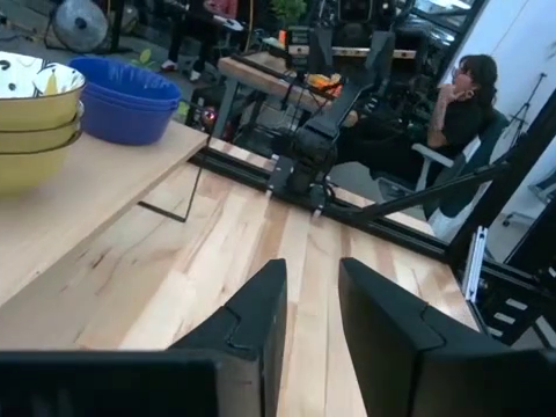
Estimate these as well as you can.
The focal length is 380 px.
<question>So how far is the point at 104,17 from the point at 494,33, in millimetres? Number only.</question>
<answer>3894</answer>
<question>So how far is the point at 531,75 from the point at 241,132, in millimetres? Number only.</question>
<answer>3064</answer>
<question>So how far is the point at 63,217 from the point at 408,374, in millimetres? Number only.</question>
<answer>285</answer>
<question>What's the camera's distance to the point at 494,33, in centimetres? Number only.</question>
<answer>362.9</answer>
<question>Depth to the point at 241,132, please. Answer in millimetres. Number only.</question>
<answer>2853</answer>
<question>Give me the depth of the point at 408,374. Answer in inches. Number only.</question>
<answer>2.5</answer>
